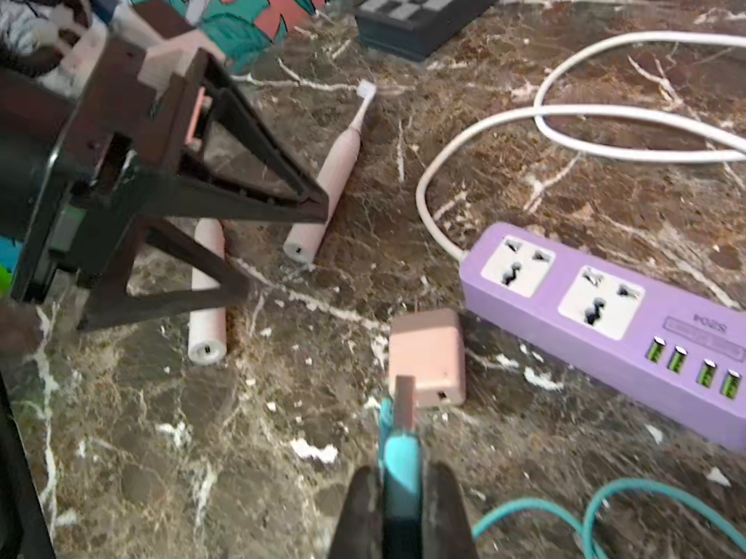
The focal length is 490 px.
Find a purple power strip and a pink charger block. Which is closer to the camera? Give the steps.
Purple power strip: pixel (674, 349), depth ≈ 23.1 cm
Pink charger block: pixel (427, 344), depth ≈ 27.4 cm
Compare the depths: 23.1 < 27.4
Closer: purple power strip
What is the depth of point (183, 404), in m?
0.33
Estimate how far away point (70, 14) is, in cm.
22.5
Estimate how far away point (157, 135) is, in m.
0.16
